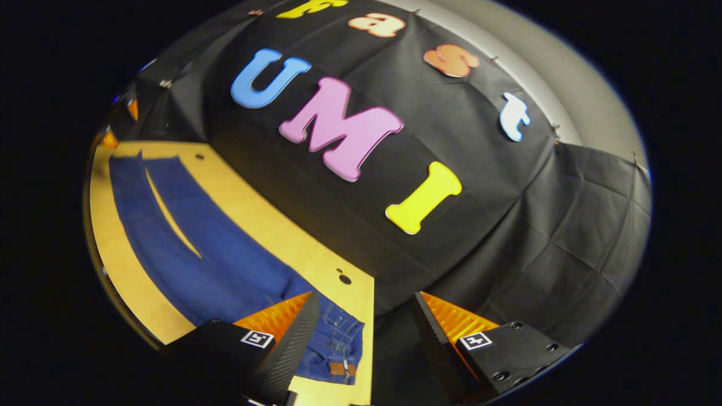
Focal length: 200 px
> How much distance separates the camera from the spot at pixel x=326, y=200? In mm, please. Reply in plain English.
The distance between the lens and the spot at pixel x=326, y=200 is 683 millimeters.
> Estimate the distance from the camera to the spot at pixel x=452, y=77. In mm, please. Reply in plain English.
The range from the camera to the spot at pixel x=452, y=77 is 540 millimeters.
> Depth reading at the spot at pixel x=359, y=151? In mm, please. Reply in plain English.
Seen from the camera, the spot at pixel x=359, y=151 lies at a depth of 613 millimeters.
> camera to the spot at pixel x=434, y=93 distance pls
In mm, please. Reply in plain English.
Looking through the camera, the spot at pixel x=434, y=93 is about 561 millimeters away.
> How far away does the spot at pixel x=483, y=229 sit from the point where this was shot? In mm, please. Reply in plain English.
The camera's distance to the spot at pixel x=483, y=229 comes out to 663 millimeters.
> Looking at this photo, what's the depth of the spot at pixel x=430, y=291? In mm, please. Reply in plain English.
Relative to the camera, the spot at pixel x=430, y=291 sits at a depth of 698 millimeters.
> So how far away from us is the spot at pixel x=355, y=290 in this picture? In mm, please. Reply in plain English.
The spot at pixel x=355, y=290 lies at roughly 607 millimeters from the camera.
